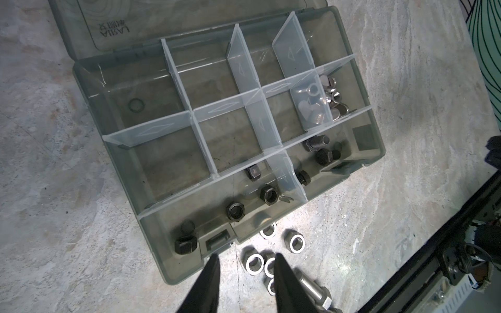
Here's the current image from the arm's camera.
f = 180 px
### Left of the end effector or right of it, where's the silver nut at (294, 239)?
right

### distance camera the silver nut at (294, 239)
Give it in centimetres.
24.5

